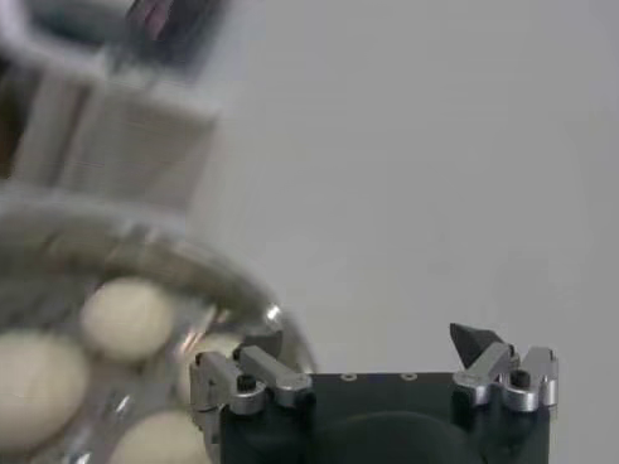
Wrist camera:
estimated 3D distance, the steamer at [265, 315] to pixel [494, 44]: 42.2 cm
depth to the steamer at [265, 315]: 40.6 cm
sensor-to-pixel [550, 191] distance: 42.1 cm
pixel [64, 238] ↔ pixel [141, 140] distance: 80.2 cm
pixel [141, 140] vs pixel [382, 307] nearer: Pixel [382, 307]
pixel [494, 44] depth value: 49.4 cm
pixel [64, 238] depth: 38.4 cm
